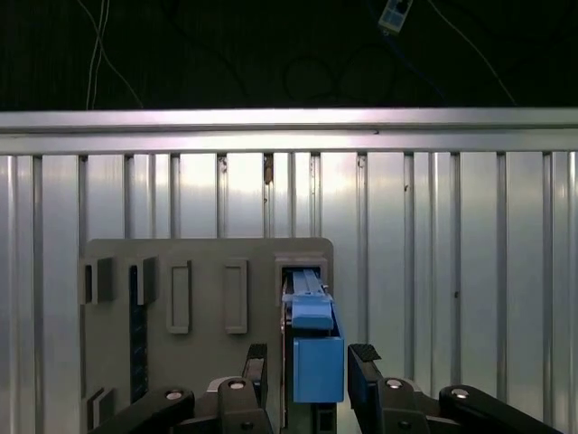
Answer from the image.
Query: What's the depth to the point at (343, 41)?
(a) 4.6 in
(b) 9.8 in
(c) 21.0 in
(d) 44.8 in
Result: (d) 44.8 in
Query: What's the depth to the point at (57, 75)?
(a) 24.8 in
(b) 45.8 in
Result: (b) 45.8 in
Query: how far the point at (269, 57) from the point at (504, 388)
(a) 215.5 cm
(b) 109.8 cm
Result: (b) 109.8 cm
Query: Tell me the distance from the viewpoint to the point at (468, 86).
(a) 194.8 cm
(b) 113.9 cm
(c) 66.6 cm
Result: (b) 113.9 cm
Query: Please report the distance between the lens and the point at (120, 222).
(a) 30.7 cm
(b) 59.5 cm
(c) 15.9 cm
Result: (a) 30.7 cm
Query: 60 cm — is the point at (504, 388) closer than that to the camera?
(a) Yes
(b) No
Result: (a) Yes
